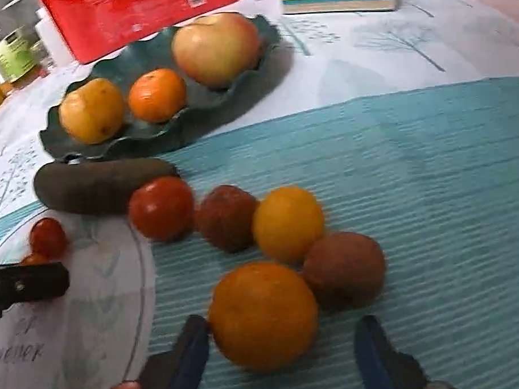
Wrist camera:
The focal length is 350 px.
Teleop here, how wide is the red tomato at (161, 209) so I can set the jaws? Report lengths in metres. ~0.034 m
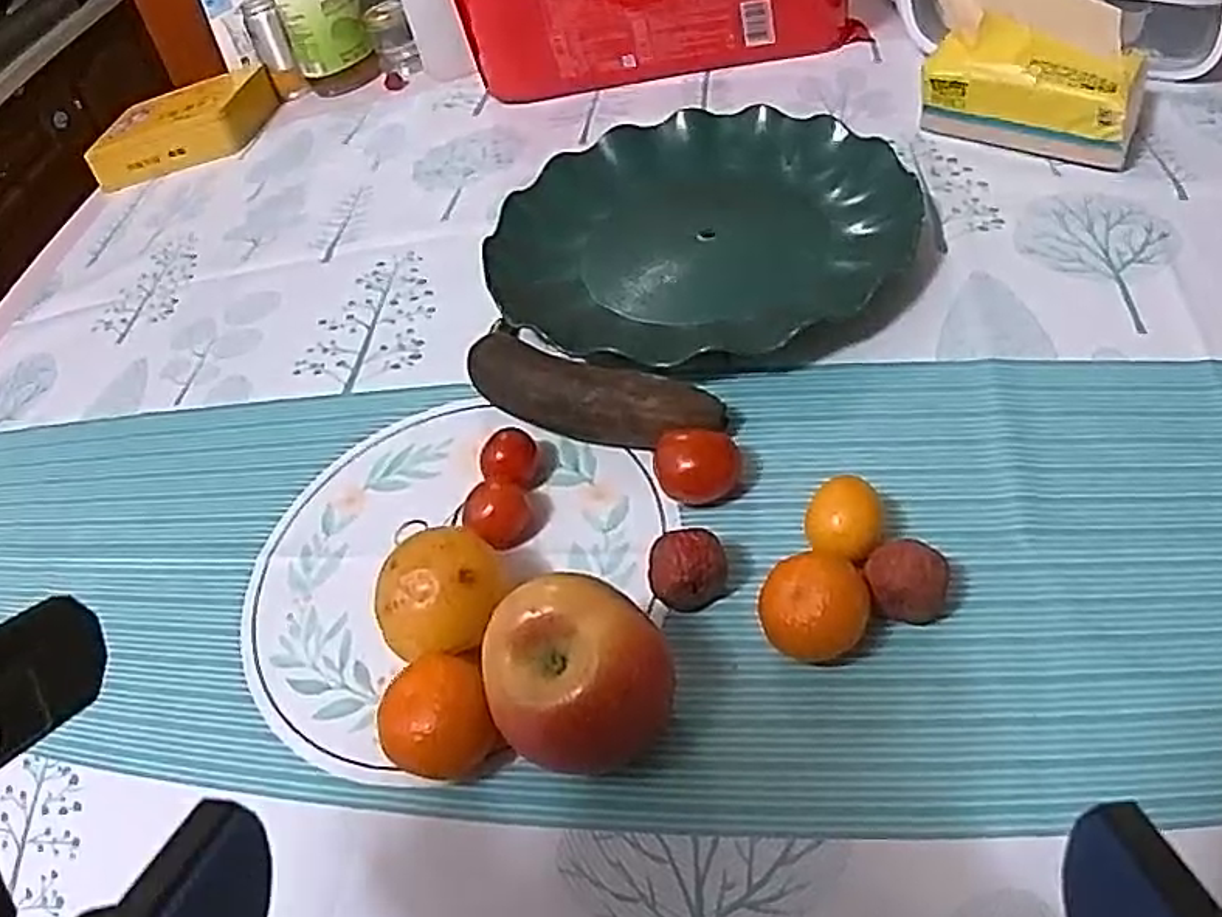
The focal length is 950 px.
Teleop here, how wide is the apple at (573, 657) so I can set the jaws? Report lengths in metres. ~0.064 m
